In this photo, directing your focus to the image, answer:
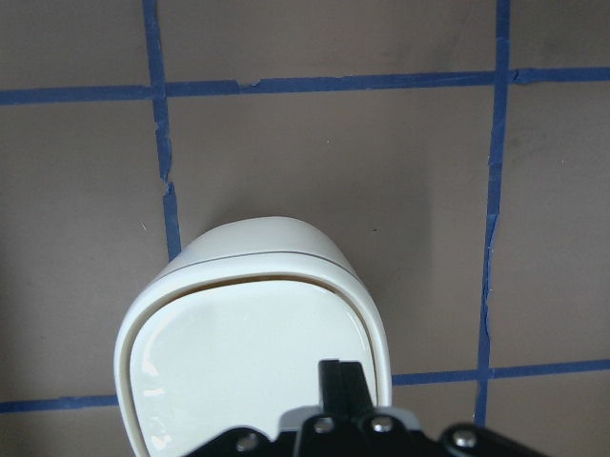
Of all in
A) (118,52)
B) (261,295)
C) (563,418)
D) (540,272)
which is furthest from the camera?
(563,418)

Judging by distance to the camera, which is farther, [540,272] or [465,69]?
[540,272]

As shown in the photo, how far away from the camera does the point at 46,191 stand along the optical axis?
0.312m

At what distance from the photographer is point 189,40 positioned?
29.6 cm

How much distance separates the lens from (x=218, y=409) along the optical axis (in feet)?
0.682

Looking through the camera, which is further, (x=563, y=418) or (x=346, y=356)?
(x=563, y=418)

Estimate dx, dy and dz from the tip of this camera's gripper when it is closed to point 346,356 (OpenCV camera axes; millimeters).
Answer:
(6, 1, 47)

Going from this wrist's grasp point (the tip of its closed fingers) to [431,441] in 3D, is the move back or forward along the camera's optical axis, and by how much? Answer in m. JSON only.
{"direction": "back", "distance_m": 0.047}

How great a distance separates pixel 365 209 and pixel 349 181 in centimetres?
2.5

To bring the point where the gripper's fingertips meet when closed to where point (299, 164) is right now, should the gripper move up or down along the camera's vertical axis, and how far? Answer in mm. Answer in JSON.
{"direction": "up", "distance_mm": 105}

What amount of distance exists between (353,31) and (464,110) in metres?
0.098

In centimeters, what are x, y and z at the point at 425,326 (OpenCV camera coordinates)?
(9.3, 8.1, 35.6)

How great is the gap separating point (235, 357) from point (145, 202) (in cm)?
16.4

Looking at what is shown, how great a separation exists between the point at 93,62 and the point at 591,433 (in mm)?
504

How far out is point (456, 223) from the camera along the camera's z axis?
0.338 m

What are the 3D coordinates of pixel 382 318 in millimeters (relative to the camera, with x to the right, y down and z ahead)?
(57, 74, 352)

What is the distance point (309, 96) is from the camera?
31.0 cm

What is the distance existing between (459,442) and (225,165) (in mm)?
253

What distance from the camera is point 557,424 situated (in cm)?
38.5

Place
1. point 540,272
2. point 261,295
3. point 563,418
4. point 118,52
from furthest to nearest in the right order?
point 563,418, point 540,272, point 118,52, point 261,295

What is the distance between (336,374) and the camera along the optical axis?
0.475 feet

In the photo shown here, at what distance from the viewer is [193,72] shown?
0.301 meters

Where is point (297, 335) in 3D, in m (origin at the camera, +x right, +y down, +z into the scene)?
(-0.006, 0.050, 0.202)

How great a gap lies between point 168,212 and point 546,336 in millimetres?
320

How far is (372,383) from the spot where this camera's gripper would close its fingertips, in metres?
0.057

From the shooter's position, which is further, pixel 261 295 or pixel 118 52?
pixel 118 52

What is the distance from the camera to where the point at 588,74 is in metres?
0.319
